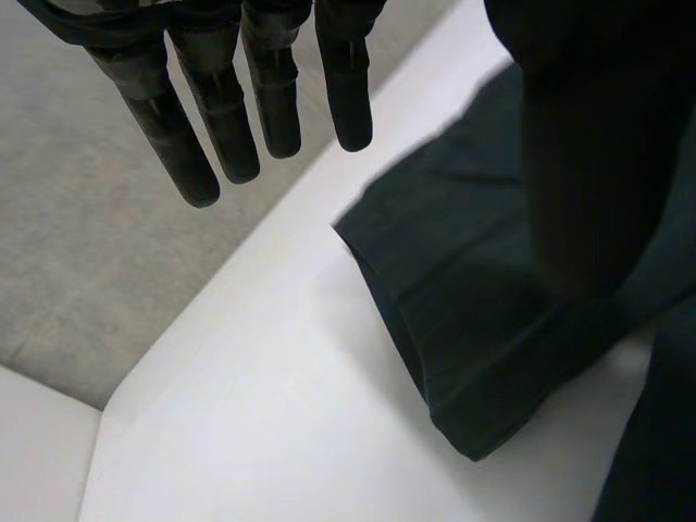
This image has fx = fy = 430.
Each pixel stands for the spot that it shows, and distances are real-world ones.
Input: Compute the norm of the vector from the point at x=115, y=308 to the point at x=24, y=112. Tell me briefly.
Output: Around 27.1 centimetres, point to point.
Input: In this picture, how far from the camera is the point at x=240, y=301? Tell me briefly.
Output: About 54.1 centimetres from the camera.
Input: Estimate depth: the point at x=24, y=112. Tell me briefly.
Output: Estimated at 50.2 centimetres.
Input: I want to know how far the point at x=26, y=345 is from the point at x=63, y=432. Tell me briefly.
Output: The distance is about 13.4 centimetres.
